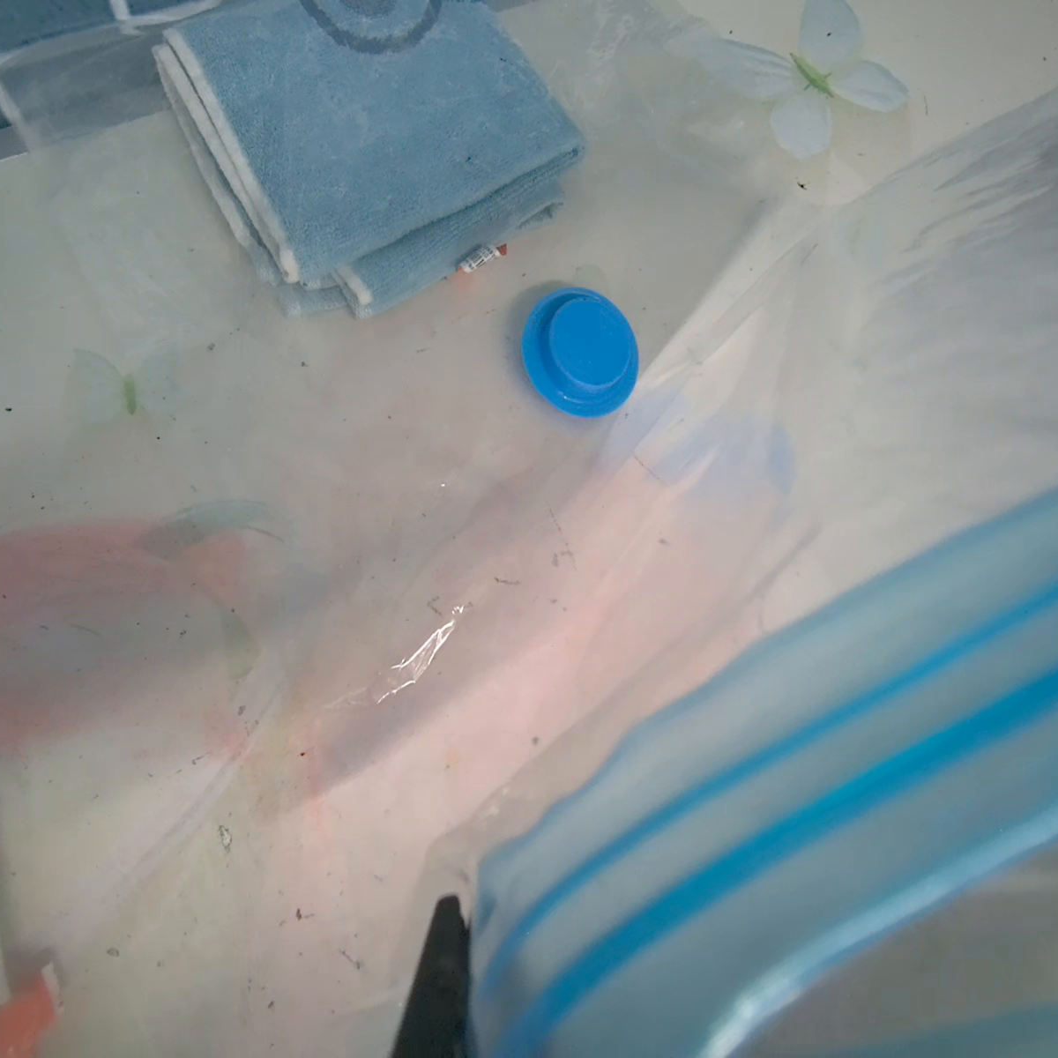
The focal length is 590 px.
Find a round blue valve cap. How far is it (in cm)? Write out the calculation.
Location: (577, 336)
Opposite edges: (535, 307), (626, 398)
Apparent size = √((626 − 535)² + (398 − 307)²) = 129 px
Physical size ≈ 5.4 cm
Depth = focal length × physical size ÷ apparent size = 590 × 5.4 ÷ 129 = 24.7 cm
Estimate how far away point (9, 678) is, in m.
0.209
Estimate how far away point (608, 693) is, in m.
0.231
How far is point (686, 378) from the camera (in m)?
0.264
